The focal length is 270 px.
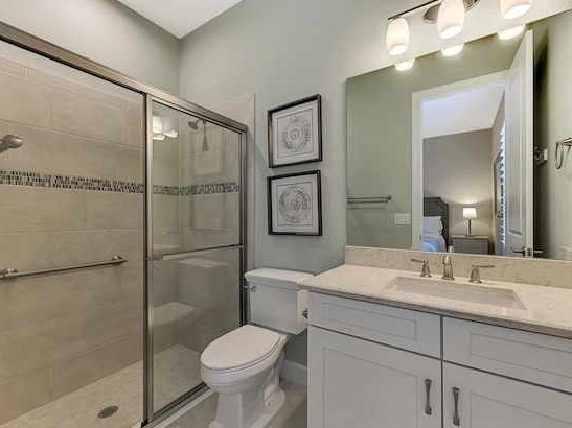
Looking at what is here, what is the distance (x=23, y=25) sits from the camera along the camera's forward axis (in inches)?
63.8

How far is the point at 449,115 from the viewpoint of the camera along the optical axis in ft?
4.40

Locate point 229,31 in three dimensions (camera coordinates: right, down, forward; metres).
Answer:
(-0.46, -1.50, 2.19)

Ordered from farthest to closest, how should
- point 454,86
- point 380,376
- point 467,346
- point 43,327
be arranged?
point 43,327 > point 454,86 > point 380,376 > point 467,346

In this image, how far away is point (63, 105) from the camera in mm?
1716

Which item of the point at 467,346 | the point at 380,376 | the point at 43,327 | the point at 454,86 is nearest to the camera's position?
the point at 467,346

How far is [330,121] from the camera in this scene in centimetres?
168

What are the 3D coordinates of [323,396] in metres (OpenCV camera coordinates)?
(0.16, 0.77, 1.13)

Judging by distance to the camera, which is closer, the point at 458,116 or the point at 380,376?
the point at 380,376

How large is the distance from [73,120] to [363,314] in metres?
2.10

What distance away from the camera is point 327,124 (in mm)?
1694

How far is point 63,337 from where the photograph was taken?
5.61 feet

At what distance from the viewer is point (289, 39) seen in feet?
6.10

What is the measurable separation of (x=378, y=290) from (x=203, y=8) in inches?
97.8

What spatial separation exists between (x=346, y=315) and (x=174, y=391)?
4.18ft

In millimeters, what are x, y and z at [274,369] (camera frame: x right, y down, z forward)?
(-69, 941, 1623)

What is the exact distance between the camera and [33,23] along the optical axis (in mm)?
1659

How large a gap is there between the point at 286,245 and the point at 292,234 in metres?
0.11

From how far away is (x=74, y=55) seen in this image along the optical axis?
3.80 ft

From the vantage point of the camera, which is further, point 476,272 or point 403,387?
point 476,272

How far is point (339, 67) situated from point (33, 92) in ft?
6.05

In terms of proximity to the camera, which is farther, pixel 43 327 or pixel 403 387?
pixel 43 327

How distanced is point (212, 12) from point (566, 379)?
2.92 m
